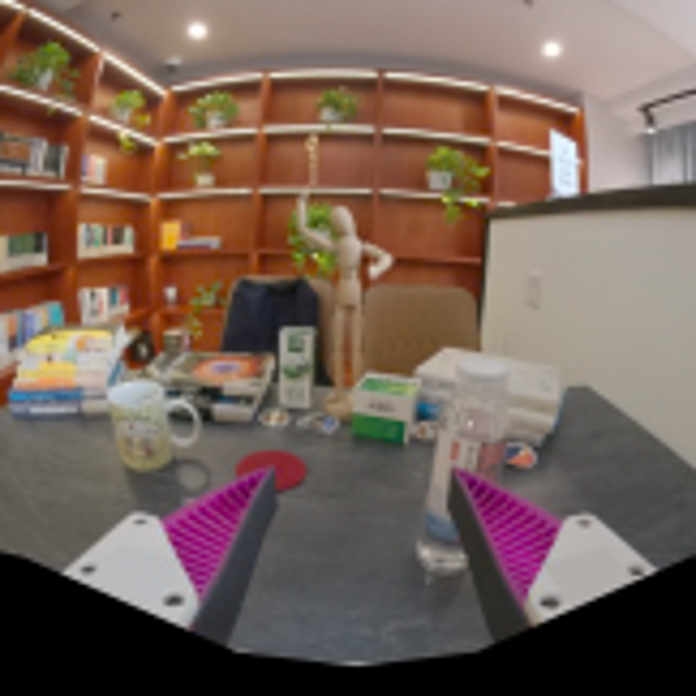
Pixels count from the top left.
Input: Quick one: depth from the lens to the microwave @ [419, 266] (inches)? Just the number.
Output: No microwave in view.
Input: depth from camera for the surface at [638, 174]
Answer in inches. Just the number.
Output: 80.1
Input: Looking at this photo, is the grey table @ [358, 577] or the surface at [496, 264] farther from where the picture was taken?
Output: surface at [496, 264]
